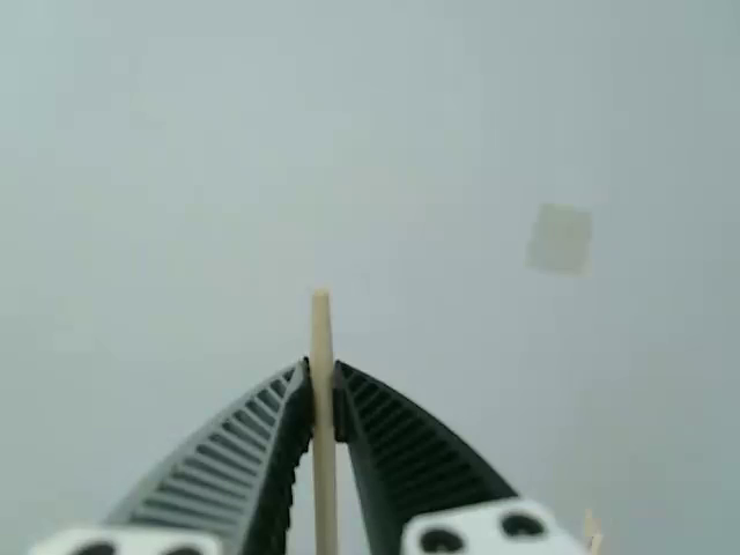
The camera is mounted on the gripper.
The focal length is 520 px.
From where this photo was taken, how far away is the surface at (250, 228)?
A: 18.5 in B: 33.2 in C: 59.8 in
A
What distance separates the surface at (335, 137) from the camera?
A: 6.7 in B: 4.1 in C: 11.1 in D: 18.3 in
D
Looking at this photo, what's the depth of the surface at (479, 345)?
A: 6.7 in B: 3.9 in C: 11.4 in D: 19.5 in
D
